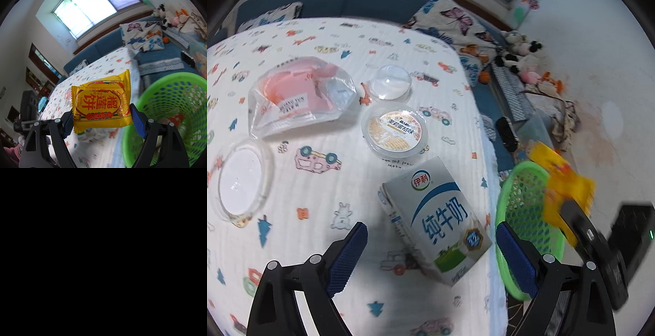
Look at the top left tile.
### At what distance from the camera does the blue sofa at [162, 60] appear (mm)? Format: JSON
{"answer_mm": 579}

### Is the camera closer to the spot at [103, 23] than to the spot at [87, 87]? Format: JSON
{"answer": false}

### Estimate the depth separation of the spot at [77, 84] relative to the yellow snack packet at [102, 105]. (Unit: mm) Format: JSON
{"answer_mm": 400}

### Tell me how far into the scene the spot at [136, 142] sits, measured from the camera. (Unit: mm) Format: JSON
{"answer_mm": 150}

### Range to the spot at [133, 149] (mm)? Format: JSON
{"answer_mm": 128}

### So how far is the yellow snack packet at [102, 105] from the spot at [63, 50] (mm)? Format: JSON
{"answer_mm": 1900}

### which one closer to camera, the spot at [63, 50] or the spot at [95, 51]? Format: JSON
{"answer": "spot at [95, 51]"}

